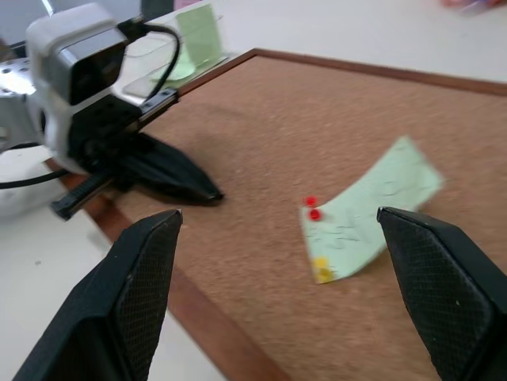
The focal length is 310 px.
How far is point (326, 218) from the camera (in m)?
0.180
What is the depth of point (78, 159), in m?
0.209
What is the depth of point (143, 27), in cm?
20.0
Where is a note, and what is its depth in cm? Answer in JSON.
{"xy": [344, 241], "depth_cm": 16.5}
